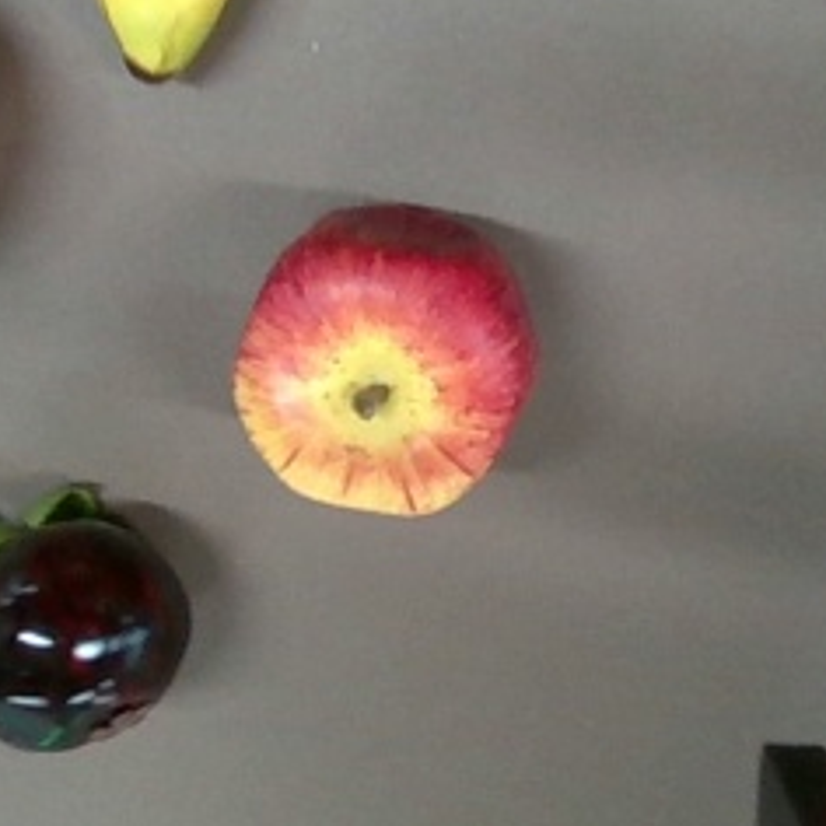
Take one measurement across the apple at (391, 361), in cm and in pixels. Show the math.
Real size ≈ 6.2 cm
Edges: (259, 295), (512, 422)
Size in the image = √((512 − 259)² + (422 − 295)²) = 283 px
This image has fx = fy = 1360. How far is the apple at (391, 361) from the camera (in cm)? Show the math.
Distance = focal length × real size ÷ size in the image = 1360 × 6.2 ÷ 283 = 29.8 cm
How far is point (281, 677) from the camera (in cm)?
38.4
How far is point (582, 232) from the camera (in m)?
0.344
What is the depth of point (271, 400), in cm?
29.5
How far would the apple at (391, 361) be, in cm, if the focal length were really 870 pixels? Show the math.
Distance = focal length × real size ÷ size in the image = 870 × 6.2 ÷ 283 = 19.1 cm
